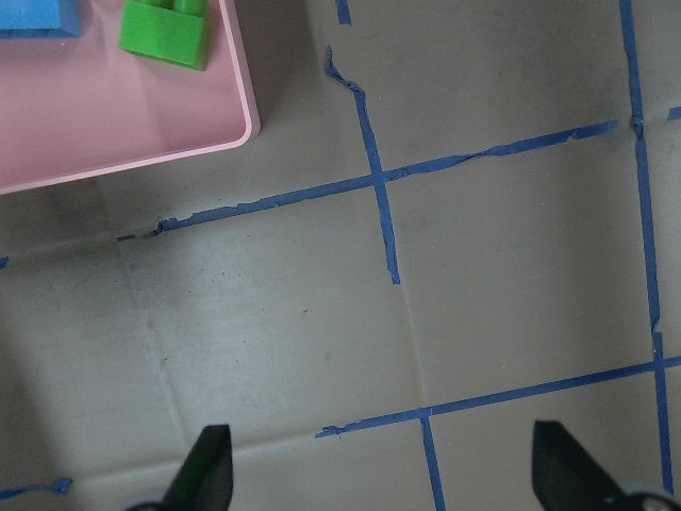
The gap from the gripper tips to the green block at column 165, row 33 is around 360 millimetres.
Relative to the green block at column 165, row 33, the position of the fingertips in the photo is lower.
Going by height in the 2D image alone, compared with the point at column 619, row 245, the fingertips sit lower.
